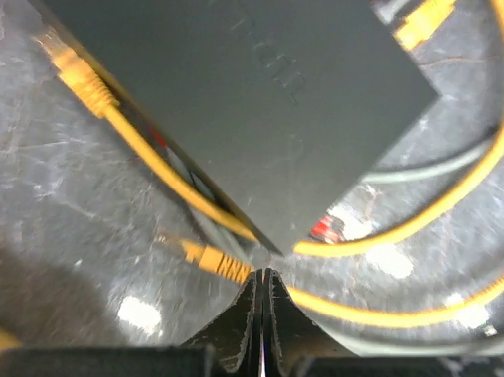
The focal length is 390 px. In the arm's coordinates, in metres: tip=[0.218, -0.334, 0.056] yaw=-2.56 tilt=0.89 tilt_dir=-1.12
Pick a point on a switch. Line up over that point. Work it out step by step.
Switch: pixel (243, 81)
Spot straight below the gripper: (251, 270)
Error right in the picture ≈ -0.008 m
Error up in the picture ≈ 0.076 m
Picture right, in the arm's axes = (cos(yaw), sin(yaw)) = (cos(-2.56), sin(-2.56)) = (-0.836, -0.549)
Picture up, in the arm's axes = (-sin(yaw), cos(yaw)) = (0.549, -0.836)
Move = error right × picture right + error up × picture up = -0.008 × (-0.836, -0.549) + 0.076 × (0.549, -0.836) = (0.048, -0.059) m
New position = tip + move = (0.218, -0.334) + (0.048, -0.059) = (0.266, -0.393) m
Length of the move = √(0.048² + (-0.059)²) = 0.076 m
Lined up to begin with (within 0.02 m)? 0.076 ≥ 0.02, so no
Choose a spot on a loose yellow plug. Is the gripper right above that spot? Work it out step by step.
Loose yellow plug: pixel (208, 258)
Spot straight below the gripper: (251, 270)
Error right in the picture ≈ -0.021 m
Error up in the picture ≈ 0.008 m
Picture right, in the arm's axes = (cos(yaw), sin(yaw)) = (cos(-2.56), sin(-2.56)) = (-0.836, -0.549)
Picture up, in the arm's axes = (-sin(yaw), cos(yaw)) = (0.549, -0.836)
Move = error right × picture right + error up × picture up = -0.021 × (-0.836, -0.549) + 0.008 × (0.549, -0.836) = (0.022, 0.005) m
New position = tip + move = (0.218, -0.334) + (0.022, 0.005) = (0.240, -0.329) m
Length of the move = √(0.022² + 0.005²) = 0.023 m
Lined up (within 0.02 m)? 0.023 ≥ 0.02, so no
